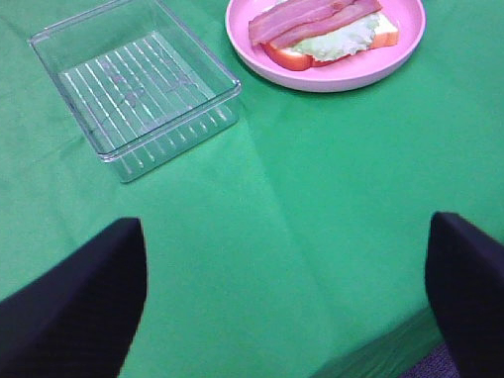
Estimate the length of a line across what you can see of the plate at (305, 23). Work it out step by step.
True size ≈ 20.8 cm
Endpoints: (226, 23), (425, 23)
Size in pixels = 425 − 226 = 199 px
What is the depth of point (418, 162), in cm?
43.1
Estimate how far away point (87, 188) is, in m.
0.426
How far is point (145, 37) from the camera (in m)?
0.555
